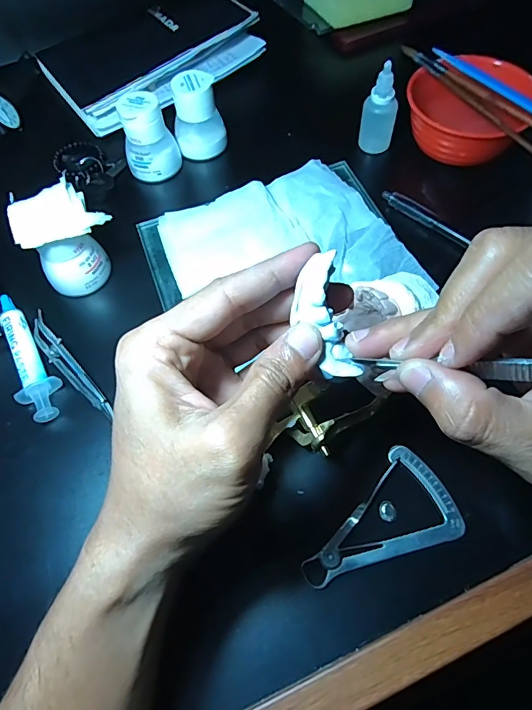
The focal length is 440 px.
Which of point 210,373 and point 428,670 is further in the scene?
point 428,670

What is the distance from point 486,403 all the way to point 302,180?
290mm

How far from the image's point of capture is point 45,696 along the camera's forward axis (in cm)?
16.2

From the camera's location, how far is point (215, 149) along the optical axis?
16.84 inches

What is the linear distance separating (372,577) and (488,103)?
38.0 centimetres

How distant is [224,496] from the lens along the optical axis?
161 millimetres

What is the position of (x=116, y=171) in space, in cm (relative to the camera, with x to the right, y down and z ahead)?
(-14.4, -17.7, 42.0)

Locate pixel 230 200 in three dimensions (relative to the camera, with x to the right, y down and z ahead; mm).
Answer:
(-30, -132, 372)

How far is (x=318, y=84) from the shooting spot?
537 mm

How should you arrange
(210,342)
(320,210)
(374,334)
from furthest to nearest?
(320,210) > (210,342) > (374,334)

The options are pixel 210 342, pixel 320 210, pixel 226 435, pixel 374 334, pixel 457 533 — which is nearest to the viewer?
pixel 226 435

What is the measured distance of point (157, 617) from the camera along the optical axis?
18.2cm

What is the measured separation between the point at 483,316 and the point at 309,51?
51.8 centimetres

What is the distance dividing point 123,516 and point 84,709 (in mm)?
74

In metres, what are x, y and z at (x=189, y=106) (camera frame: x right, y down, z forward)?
(-0.069, -0.223, 0.391)

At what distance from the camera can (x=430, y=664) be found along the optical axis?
0.232m

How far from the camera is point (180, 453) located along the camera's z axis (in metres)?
0.160

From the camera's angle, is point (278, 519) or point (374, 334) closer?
point (374, 334)

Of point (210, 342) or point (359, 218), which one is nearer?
point (210, 342)

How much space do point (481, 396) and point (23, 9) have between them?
629mm

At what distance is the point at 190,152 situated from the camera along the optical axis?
429 mm

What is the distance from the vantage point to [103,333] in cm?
40.3

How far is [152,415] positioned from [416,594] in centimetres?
22.1
